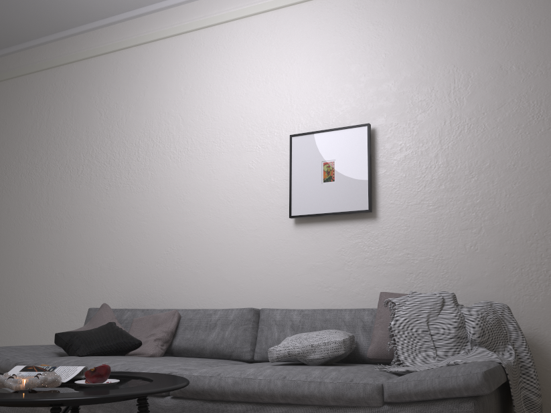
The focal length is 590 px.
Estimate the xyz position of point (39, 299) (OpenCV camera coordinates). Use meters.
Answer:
(-1.99, 0.79, 5.09)

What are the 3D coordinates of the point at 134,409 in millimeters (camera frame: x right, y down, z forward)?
(-700, 1017, 2964)

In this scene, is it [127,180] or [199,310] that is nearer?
[199,310]

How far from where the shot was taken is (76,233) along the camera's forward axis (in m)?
5.00

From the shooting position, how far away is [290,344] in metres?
2.97

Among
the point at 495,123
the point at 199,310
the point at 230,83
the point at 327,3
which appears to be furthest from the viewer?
the point at 230,83

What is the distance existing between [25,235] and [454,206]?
3.75 m

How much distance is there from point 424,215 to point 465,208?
25 centimetres

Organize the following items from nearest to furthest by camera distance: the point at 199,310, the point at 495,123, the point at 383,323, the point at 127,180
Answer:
1. the point at 383,323
2. the point at 495,123
3. the point at 199,310
4. the point at 127,180

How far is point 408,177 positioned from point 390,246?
1.45ft

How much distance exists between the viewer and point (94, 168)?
5.02 m

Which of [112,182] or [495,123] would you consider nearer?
[495,123]

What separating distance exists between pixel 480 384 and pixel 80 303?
11.7ft

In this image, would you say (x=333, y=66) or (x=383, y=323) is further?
(x=333, y=66)

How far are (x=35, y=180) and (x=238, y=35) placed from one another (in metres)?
2.29

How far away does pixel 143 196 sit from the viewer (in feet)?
15.4

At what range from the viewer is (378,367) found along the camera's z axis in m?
2.69

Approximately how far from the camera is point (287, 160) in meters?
4.12

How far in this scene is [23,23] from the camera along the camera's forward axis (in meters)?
5.30

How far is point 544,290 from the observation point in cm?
317

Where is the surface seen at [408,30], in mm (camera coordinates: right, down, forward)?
(859, -1137, 3825)

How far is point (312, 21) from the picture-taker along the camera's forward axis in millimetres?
4198

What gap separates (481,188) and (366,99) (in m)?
0.97
